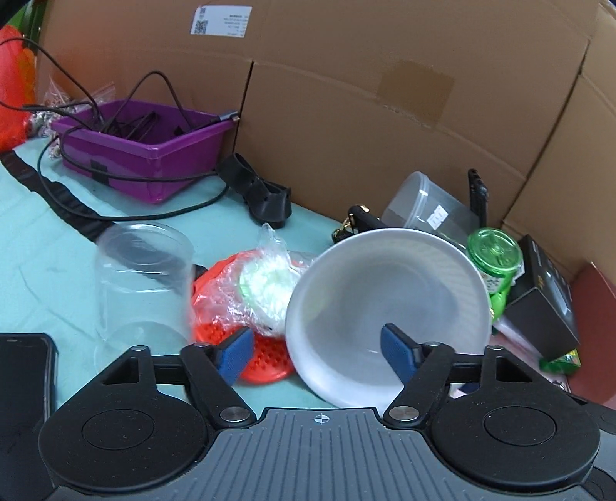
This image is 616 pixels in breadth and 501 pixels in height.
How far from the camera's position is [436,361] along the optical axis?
3.39 inches

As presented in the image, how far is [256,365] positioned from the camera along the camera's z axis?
0.518 ft

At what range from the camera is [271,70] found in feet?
0.86

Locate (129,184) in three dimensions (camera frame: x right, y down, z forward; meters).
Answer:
(-0.184, -0.074, 0.228)

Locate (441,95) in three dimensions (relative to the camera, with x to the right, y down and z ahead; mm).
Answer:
(127, -171, 242)

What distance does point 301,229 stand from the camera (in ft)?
1.01

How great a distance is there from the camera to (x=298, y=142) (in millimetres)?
306

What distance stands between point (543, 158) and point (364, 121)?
21.4cm

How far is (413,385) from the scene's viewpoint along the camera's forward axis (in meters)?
0.07

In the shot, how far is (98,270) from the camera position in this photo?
17.0cm

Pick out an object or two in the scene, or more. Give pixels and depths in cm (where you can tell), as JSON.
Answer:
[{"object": "dark red container", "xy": [595, 339]}, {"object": "cardboard wall", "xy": [347, 89], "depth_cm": 26.2}, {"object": "orange bumpy mat", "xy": [266, 353], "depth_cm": 16.5}, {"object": "teal cloth", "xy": [46, 247]}, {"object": "crinkled plastic bag", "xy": [256, 285], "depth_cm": 17.1}, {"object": "clear inverted cup", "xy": [144, 285]}]

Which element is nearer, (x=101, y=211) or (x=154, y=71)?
(x=101, y=211)

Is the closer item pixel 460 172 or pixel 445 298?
pixel 445 298

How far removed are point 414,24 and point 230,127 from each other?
0.23 m

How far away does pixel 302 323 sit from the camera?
0.16 meters

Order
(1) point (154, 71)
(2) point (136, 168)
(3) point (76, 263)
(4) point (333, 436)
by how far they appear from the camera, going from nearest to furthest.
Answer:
(4) point (333, 436) < (3) point (76, 263) < (2) point (136, 168) < (1) point (154, 71)

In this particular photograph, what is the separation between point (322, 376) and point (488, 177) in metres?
0.28

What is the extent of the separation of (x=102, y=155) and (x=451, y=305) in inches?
13.02
